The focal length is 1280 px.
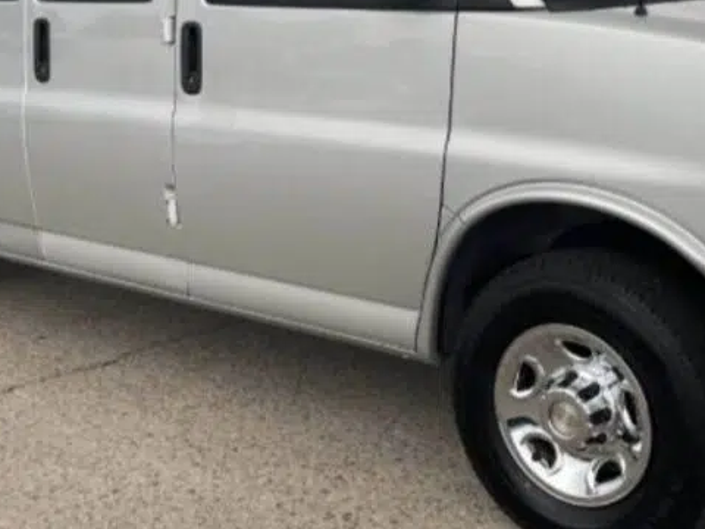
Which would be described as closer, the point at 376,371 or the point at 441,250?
the point at 441,250

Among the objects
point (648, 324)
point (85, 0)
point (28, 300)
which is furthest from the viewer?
point (28, 300)

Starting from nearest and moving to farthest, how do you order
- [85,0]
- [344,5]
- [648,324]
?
[648,324], [344,5], [85,0]

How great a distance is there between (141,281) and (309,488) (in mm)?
988

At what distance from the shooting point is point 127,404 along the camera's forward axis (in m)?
4.44

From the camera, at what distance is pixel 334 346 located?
5.02 m

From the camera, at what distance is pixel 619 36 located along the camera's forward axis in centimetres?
292

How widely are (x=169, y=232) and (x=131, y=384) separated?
0.81m

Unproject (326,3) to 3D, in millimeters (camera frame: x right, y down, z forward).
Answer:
(-70, -716, 3504)

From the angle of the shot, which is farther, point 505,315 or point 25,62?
point 25,62

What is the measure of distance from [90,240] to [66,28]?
2.34ft

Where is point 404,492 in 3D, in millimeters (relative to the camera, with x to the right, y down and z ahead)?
(149, 645, 3661)

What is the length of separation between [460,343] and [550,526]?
0.51 m

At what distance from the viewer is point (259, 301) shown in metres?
3.89

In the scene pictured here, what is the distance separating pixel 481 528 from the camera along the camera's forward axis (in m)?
3.43

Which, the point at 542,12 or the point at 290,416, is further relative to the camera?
the point at 290,416

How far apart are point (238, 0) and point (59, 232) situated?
1.24m

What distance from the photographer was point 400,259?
3.46m

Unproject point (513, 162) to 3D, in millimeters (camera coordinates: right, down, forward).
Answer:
(396, -251, 3129)

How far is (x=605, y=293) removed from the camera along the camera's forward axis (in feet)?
9.73

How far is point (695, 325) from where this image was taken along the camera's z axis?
2.91m

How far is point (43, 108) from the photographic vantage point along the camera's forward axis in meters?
4.41

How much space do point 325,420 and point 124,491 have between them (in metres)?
0.77
